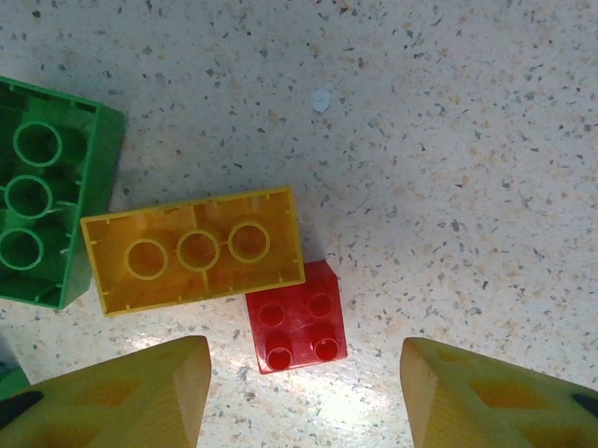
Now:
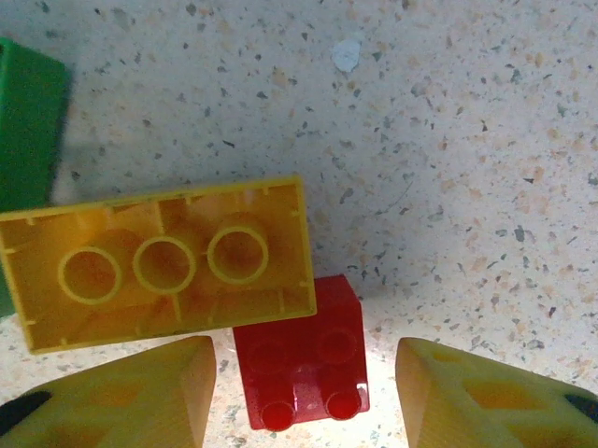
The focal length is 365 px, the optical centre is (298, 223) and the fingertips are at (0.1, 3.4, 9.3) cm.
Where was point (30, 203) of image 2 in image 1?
[97, 211]
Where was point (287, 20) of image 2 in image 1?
[277, 77]
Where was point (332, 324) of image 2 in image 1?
[317, 289]
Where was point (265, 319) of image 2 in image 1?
[269, 287]
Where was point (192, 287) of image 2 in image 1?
[216, 267]
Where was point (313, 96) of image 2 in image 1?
[298, 130]
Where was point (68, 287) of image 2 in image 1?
[131, 267]
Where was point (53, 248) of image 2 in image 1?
[122, 240]
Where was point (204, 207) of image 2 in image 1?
[225, 209]
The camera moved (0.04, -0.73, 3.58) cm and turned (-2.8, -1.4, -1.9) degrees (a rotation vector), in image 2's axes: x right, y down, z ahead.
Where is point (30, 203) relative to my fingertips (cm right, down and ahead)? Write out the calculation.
Same point in image 1: (97, 211)
Lens distortion: small
Without the rotation = (97, 211) rotated by (2.8, 1.4, 1.9) degrees = (109, 187)
Disparity in x = 109 - 30 = 79 px
Pixels from centre = 109 - 298 = -189 px
Depth = (focal length * move right - pixels from centre * move ahead) / disparity = (365 * 0.04 - (-189) * 3.58) / 79 = (14.6 - (-676.62)) / 79 = 691.22 / 79 = 8.7 cm
Right of the camera = (x - centre x) * depth / focal length = (30 - 298) * 8.7 / 365 = -6.4 cm
Down from the camera = (y - centre y) * depth / focal length = (203 - 223) * 8.7 / 365 = -0.5 cm
From the fingertips = (right, down, depth) - fingertips = (-6.4, -0.5, 8.7) - (0.1, 3.4, 9.3) = (-6.5, -3.9, -0.6) cm
Between the fingers? no
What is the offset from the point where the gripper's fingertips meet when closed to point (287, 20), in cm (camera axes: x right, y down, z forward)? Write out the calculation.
Same point in image 1: (277, 77)
Lens distortion: small
Without the rotation = (277, 77) rotated by (2.8, 1.4, 1.9) degrees = (291, 56)
Disparity in y = 56 - 20 = 36 px
Pixels from centre = 56 - 223 = -167 px
Depth = (focal length * move down - pixels from centre * move ahead) / disparity = (365 * (-0.73) - (-167) * 3.58) / 36 = (-266.45 - (-597.86)) / 36 = 331.41 / 36 = 9.2 cm
Right of the camera = (x - centre x) * depth / focal length = (287 - 298) * 9.2 / 365 = -0.3 cm
Down from the camera = (y - centre y) * depth / focal length = (20 - 223) * 9.2 / 365 = -5.1 cm
From the fingertips = (right, down, depth) - fingertips = (-0.3, -5.1, 9.2) - (0.1, 3.4, 9.3) = (-0.4, -8.5, -0.1) cm
Between the fingers? no
